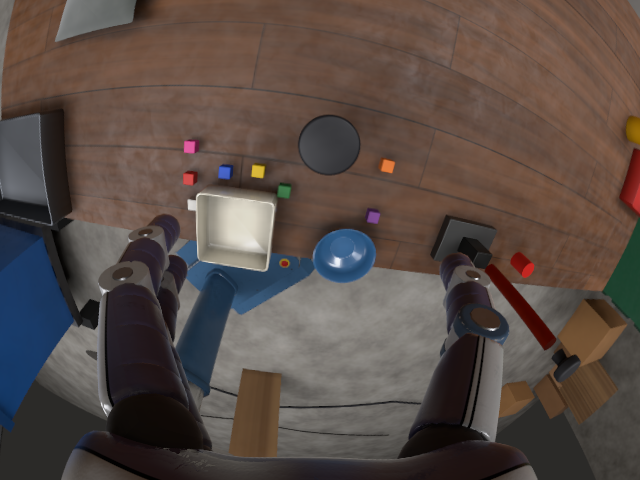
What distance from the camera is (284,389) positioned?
2.24 metres

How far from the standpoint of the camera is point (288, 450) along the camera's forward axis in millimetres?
3221

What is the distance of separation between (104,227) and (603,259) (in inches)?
105.09

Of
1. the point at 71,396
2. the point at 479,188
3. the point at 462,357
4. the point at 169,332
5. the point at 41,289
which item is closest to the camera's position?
the point at 462,357

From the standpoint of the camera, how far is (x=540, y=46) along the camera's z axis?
0.33 m

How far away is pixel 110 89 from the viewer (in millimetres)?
355

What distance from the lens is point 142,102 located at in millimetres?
380

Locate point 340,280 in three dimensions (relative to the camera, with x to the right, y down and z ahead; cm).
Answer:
(4.1, 8.1, 53.1)

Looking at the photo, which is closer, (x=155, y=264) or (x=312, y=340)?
(x=155, y=264)

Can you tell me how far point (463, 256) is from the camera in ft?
0.41

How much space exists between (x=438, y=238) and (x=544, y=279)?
1.588ft

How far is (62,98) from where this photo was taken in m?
0.34

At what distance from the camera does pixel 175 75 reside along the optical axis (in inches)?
14.38

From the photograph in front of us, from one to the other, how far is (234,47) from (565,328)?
390.8 centimetres

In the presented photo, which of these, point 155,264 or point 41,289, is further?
point 41,289

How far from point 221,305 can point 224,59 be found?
0.98 m

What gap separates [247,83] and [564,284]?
43.31 inches

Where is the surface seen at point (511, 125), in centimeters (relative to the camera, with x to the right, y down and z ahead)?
(39.8, -23.8, 42.3)

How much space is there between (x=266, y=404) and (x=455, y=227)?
198.1cm

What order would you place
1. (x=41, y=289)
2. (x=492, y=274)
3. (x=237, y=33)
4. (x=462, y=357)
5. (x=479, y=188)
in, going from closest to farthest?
(x=462, y=357)
(x=237, y=33)
(x=492, y=274)
(x=479, y=188)
(x=41, y=289)

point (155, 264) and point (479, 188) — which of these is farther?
point (479, 188)

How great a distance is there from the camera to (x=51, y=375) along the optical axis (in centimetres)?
258.7

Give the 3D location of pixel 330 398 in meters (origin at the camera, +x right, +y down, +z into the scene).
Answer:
(0.105, 1.581, 2.356)
